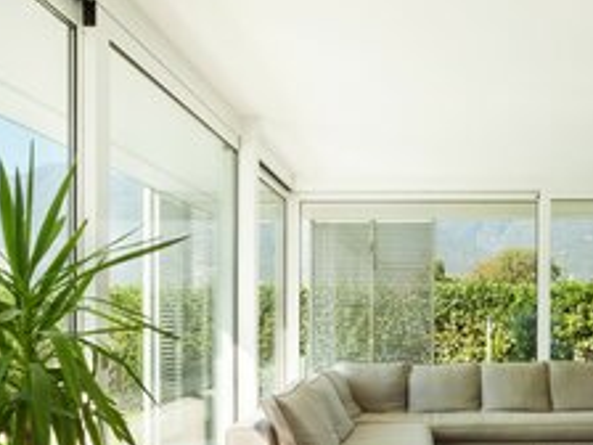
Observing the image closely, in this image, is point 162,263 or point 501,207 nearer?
point 162,263

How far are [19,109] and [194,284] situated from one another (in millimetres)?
1974

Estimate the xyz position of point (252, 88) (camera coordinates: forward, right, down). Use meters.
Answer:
(4.99, -0.23, -0.81)

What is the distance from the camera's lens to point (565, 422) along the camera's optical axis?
5.61 meters

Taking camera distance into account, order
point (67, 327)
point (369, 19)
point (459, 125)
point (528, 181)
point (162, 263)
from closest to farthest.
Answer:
point (67, 327), point (369, 19), point (162, 263), point (459, 125), point (528, 181)

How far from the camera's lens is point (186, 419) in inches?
185

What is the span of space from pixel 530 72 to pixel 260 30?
1.53 metres

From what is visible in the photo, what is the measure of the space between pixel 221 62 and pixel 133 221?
108 cm

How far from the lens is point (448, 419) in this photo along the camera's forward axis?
234 inches

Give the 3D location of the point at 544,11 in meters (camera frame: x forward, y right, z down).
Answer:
(3.42, 1.15, -0.97)

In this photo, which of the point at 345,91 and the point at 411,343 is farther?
the point at 411,343

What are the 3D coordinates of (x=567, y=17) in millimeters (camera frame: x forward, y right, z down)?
(3457, 1283, -966)

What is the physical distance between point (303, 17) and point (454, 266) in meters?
4.31

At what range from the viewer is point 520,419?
5.77 metres

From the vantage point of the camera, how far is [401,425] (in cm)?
574

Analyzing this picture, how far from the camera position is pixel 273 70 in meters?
4.59

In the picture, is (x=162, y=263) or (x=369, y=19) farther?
(x=162, y=263)

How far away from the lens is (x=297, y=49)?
13.8 feet

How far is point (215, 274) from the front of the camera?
209 inches

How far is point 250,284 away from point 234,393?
2.60ft

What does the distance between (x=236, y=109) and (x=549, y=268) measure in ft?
11.5

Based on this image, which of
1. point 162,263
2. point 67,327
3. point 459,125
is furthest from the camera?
point 459,125

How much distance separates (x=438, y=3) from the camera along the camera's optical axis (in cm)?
345
